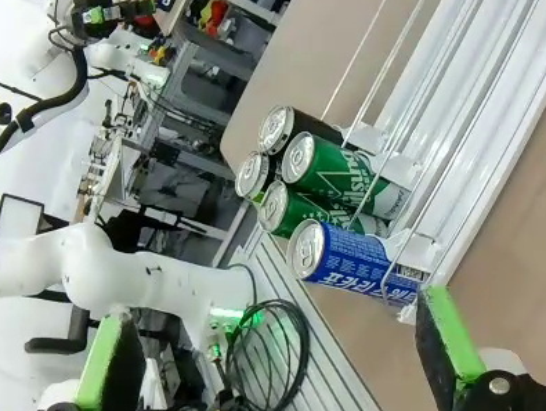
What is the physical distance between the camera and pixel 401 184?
1.653 feet

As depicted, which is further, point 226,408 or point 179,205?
point 179,205

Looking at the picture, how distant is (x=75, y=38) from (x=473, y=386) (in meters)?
0.863

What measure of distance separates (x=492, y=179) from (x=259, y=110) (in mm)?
603

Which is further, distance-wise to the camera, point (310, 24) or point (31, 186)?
point (31, 186)

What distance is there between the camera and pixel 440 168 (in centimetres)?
49.0

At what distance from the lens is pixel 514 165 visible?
41.7cm

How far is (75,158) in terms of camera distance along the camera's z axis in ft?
8.829

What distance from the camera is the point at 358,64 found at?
2.278 feet

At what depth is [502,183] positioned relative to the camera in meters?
0.420

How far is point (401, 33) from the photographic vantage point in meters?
0.617

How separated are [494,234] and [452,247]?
0.041m

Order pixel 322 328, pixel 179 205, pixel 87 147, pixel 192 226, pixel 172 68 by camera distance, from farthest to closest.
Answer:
pixel 179 205
pixel 192 226
pixel 87 147
pixel 172 68
pixel 322 328

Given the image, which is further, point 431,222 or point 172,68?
point 172,68

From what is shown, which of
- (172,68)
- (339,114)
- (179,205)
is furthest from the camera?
(179,205)

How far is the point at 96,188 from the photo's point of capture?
264.7cm

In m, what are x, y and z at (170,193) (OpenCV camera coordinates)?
(-0.729, -0.083, 3.523)

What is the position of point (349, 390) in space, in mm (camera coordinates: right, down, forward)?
(112, 285, 727)

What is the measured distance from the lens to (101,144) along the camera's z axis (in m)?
2.818

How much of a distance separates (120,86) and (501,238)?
3.216m

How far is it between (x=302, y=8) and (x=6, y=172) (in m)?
2.291

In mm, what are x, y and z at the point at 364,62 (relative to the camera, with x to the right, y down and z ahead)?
(129, -203, 686)

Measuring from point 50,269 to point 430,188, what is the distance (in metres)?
0.701
